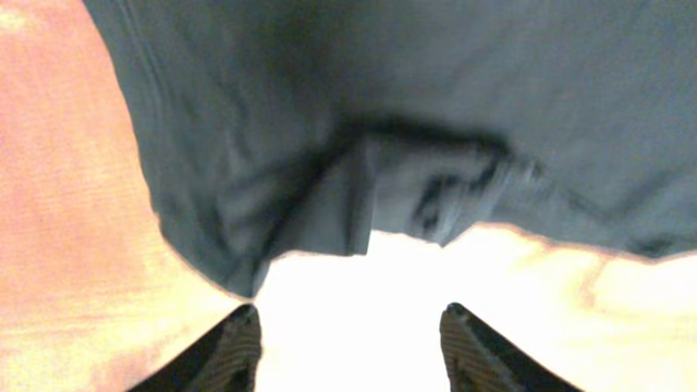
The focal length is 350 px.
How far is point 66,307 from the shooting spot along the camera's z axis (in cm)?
21.4

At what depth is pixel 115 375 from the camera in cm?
22.2

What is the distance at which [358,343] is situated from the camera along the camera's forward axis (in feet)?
0.749

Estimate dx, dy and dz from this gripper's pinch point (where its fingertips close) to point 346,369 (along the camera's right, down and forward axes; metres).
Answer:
(-0.002, 0.079, 0.135)

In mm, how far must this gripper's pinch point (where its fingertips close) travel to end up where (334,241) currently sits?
122

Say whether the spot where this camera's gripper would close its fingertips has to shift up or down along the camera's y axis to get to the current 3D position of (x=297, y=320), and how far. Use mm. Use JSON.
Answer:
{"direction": "down", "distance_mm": 45}

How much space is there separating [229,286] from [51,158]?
126 mm

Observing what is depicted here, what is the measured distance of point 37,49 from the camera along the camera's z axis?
0.194 metres

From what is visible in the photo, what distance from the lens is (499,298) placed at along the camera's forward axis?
0.754 feet

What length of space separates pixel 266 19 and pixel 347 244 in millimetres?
139

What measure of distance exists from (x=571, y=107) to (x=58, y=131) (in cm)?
30.4

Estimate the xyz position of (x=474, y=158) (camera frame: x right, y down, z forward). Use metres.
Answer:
(0.075, -0.024, 0.217)

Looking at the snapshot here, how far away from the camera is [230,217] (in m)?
0.213

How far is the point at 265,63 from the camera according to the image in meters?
0.202

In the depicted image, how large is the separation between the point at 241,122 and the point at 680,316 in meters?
0.316

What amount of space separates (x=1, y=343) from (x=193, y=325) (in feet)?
0.377

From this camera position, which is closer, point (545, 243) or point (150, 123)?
point (150, 123)

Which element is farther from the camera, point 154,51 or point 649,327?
point 649,327

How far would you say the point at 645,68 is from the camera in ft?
0.704

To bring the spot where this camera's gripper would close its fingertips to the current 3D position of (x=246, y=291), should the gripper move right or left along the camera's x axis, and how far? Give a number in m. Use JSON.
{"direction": "left", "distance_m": 0.064}

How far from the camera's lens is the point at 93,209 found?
0.681 feet

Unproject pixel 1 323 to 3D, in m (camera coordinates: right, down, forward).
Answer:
(-0.213, 0.077, 0.213)

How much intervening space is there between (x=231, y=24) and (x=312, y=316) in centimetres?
18.0

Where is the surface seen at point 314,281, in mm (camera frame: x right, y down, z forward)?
(-23, 53, 222)
